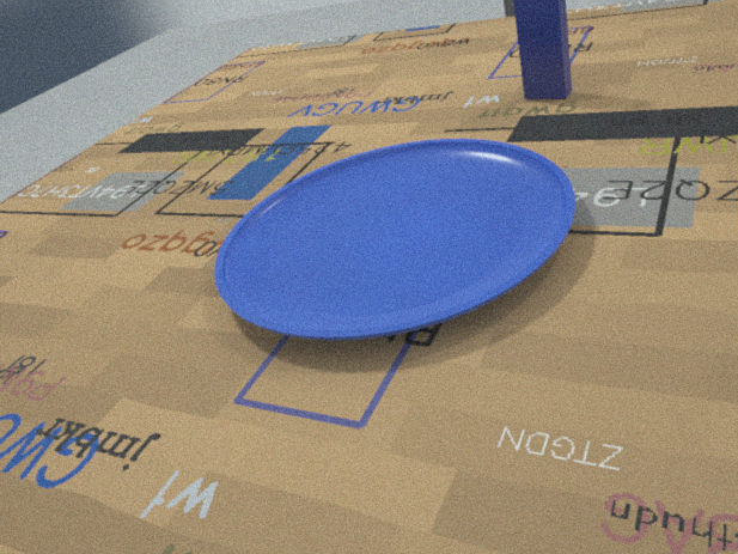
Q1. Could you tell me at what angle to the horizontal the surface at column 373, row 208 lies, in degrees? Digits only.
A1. 0

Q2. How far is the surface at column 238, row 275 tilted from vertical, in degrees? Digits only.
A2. 67

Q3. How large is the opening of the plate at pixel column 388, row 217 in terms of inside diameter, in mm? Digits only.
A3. 143

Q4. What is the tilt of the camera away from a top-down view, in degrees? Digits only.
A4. 57

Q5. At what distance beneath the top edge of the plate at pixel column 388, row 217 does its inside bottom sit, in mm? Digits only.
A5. 8

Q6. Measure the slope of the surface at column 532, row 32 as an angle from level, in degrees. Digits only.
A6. 90

